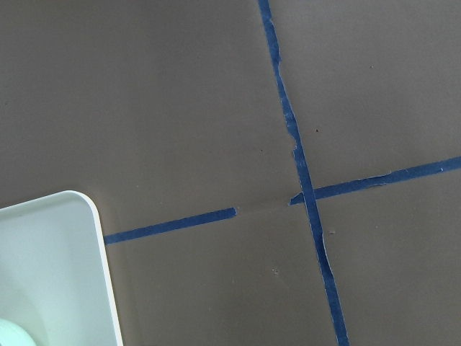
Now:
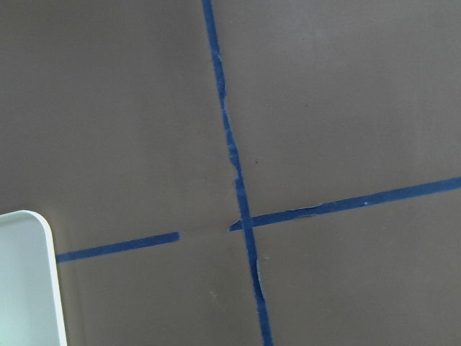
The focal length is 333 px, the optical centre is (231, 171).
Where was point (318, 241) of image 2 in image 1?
[389, 211]
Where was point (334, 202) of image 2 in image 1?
[406, 169]
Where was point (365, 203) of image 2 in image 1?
[441, 169]
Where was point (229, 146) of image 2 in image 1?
[286, 115]
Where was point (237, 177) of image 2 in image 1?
[296, 147]
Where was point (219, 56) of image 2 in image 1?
[271, 20]
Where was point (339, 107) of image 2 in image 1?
[408, 67]
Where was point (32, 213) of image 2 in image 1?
[77, 193]
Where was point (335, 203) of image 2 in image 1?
[407, 170]
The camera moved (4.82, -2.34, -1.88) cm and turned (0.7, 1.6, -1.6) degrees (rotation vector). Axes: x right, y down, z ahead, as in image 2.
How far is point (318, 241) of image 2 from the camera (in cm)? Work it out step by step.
Same point in image 1: (389, 211)
Lens distortion: small
Without the rotation = (389, 211) rotated by (-0.7, -1.6, 1.6) degrees = (377, 219)
Shift in x = 377 - 318 = 59 px
Pixels from centre = 377 - 231 = 146 px
Depth = (focal length * move right - pixels from centre * move ahead) / shift = (333 * 4.82 - 146 * (-1.88)) / 59 = (1605.06 - (-274.48)) / 59 = 1879.54 / 59 = 31.9 cm
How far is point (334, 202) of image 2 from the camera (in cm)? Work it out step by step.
Same point in image 1: (406, 169)
Lens distortion: small
Without the rotation = (406, 169) rotated by (-0.7, -1.6, 1.6) degrees = (394, 178)
Shift in x = 394 - 334 = 60 px
Pixels from centre = 394 - 231 = 163 px
Depth = (focal length * move right - pixels from centre * move ahead) / shift = (333 * 4.82 - 163 * (-1.88)) / 60 = (1605.06 - (-306.44)) / 60 = 1911.5 / 60 = 31.9 cm
